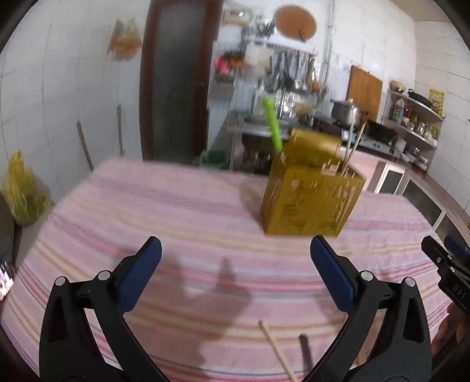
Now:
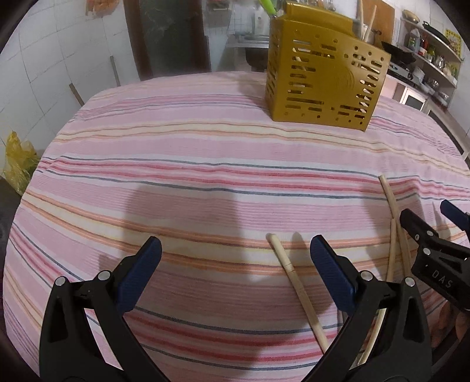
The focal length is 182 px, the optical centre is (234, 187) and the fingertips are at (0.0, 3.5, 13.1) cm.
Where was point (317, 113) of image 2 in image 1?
[300, 229]
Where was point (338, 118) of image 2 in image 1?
[316, 230]
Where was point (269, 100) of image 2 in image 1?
[265, 214]
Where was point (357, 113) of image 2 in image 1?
[332, 224]
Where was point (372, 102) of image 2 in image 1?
[345, 214]
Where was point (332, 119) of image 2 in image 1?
[311, 231]
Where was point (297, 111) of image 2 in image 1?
[285, 229]
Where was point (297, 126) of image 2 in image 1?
[283, 239]
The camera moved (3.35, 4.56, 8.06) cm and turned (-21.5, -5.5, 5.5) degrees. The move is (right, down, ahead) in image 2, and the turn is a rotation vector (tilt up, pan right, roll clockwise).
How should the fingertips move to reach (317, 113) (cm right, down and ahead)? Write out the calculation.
Same point in image 1: (300, 229)
Lens distortion: too large to triangulate
Depth ≈ 20.4 cm
Right of the camera ≈ 10.6 cm
Down from the camera ≈ -9.5 cm
From the fingertips = (right, down, depth) − fingertips = (10.6, -9.5, 20.4) − (0.0, 3.5, 13.1) = (10.6, -13.0, 7.3) cm
If I closed now, would that point be between the fingertips? no
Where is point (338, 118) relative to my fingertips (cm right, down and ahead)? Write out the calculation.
Same point in image 1: (316, 230)
Lens distortion: too large to triangulate
Depth ≈ 20.6 cm
Right of the camera ≈ 14.1 cm
Down from the camera ≈ -9.4 cm
From the fingertips = (right, down, depth) − fingertips = (14.1, -9.4, 20.6) − (0.0, 3.5, 13.1) = (14.1, -12.9, 7.5) cm
If I closed now, would that point be between the fingertips? no
